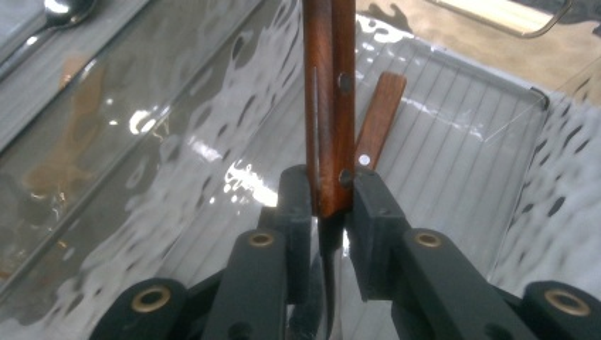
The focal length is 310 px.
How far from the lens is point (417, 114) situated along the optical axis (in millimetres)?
192

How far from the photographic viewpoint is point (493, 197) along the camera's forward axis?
0.568 ft

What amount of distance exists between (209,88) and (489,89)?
7.02 inches

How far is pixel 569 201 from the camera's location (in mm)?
131

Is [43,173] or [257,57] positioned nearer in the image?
[43,173]

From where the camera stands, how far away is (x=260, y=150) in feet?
0.595

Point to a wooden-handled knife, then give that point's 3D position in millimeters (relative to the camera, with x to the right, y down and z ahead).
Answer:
(328, 106), at (8, -17, 84)

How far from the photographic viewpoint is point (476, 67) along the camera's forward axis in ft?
0.672

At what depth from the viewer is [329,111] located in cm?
8.4

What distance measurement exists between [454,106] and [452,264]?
6.32 inches

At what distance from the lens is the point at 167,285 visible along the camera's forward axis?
0.196 ft

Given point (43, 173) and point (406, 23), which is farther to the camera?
point (406, 23)

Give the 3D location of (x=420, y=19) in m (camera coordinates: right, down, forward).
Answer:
(0.078, -0.099, 0.200)

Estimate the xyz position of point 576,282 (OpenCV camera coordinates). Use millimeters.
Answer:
(97, 39, 107)

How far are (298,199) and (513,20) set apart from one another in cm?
17.6

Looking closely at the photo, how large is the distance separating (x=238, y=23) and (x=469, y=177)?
0.148m

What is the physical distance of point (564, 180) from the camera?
0.141 metres

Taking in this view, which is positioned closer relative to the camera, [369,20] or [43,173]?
[43,173]
